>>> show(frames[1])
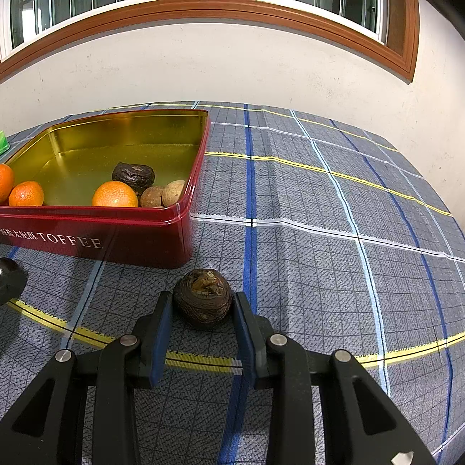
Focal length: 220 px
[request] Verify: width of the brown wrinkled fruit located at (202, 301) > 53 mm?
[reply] no
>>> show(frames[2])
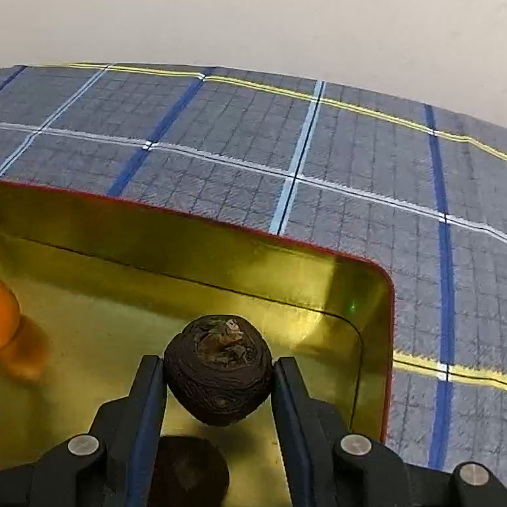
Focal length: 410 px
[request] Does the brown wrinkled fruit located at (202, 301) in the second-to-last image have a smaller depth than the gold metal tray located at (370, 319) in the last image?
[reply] yes
